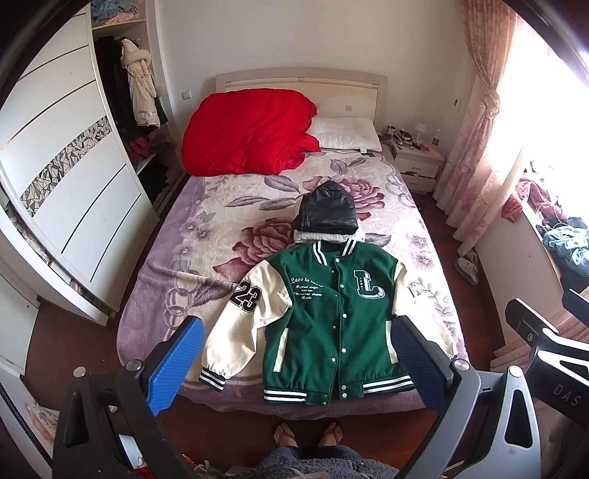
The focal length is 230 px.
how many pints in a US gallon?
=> 8 pints
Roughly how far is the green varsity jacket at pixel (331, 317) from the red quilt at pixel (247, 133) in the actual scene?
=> It's about 3.5 feet.
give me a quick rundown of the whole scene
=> It's a bedroom seen from above the foot of a bed with a floral cover, with clothing laid out on it and bedding piled near the headboard. There's an open wardrobe on the left, and a bright window with pink curtains on the right. Gripper parts show at the lower edges, and someone's feet are visible at the bottom.
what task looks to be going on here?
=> It looks like a jacket is laid flat on the bed to be folded.
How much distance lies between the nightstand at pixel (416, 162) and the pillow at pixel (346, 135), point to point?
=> I'd say 2.1 feet.
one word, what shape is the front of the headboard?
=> Rectangular
